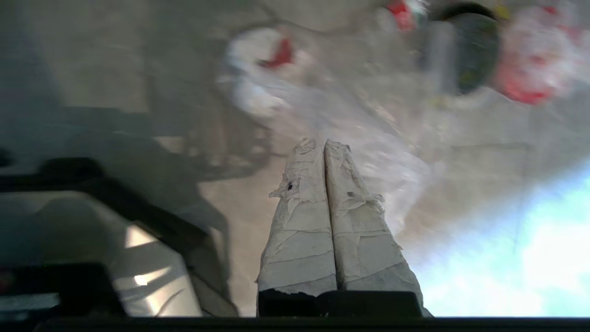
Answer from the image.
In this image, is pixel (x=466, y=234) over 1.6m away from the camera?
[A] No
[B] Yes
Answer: A
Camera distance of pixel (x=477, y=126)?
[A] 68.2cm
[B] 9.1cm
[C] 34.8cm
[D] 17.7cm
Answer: A
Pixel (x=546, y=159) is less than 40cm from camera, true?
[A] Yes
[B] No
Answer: B
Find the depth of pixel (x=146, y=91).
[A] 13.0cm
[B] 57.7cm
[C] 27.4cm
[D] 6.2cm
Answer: B
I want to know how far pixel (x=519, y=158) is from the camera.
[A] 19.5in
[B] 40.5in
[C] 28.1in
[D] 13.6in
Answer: C
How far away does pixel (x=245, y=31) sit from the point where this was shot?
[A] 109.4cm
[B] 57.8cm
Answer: B
